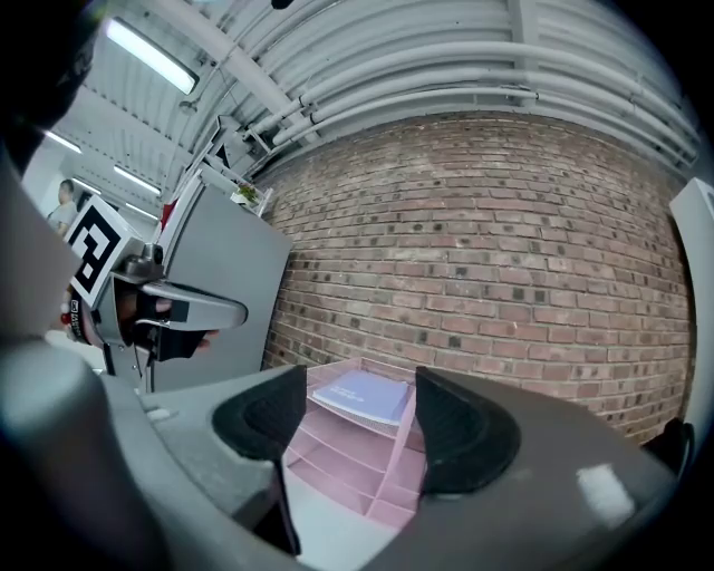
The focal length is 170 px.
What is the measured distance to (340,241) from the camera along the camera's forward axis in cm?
79.2

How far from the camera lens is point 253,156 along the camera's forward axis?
1377mm

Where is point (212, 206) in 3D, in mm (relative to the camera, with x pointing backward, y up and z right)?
(-470, 292, -530)

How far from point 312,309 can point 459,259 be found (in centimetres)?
63.9

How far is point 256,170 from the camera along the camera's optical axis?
150.3cm

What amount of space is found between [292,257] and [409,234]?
2.126ft

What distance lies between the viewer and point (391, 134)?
34.26 inches

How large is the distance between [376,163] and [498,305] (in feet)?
3.04

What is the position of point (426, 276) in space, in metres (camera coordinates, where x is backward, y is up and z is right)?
(-0.576, 0.038, 0.247)

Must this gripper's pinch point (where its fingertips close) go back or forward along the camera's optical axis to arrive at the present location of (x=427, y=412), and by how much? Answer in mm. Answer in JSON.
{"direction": "back", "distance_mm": 34}

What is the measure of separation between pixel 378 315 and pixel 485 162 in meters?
0.85

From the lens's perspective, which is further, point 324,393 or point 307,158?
point 307,158

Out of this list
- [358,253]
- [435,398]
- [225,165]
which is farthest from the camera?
[225,165]

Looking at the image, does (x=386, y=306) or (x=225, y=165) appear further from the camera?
(x=225, y=165)

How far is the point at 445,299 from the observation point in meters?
0.53

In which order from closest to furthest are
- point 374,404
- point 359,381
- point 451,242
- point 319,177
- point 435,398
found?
1. point 435,398
2. point 374,404
3. point 359,381
4. point 451,242
5. point 319,177

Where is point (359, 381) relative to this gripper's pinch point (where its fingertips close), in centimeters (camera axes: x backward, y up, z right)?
(-32.8, -21.4, 1.4)

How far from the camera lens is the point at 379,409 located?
0.29 metres

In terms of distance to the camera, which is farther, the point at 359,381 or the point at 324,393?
the point at 359,381

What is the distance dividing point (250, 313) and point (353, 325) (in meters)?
0.46

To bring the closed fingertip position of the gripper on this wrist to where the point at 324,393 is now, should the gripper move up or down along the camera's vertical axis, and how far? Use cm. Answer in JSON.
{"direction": "down", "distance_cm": 17.9}

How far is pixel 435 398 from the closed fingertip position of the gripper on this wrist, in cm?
5.9

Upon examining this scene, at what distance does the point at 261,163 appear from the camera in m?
1.41

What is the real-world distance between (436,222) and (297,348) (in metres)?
0.82

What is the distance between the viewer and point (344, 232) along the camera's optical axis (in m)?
0.80

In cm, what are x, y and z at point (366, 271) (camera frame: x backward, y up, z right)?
(-68.9, 6.2, 3.7)

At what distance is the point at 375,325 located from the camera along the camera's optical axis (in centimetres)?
61.4
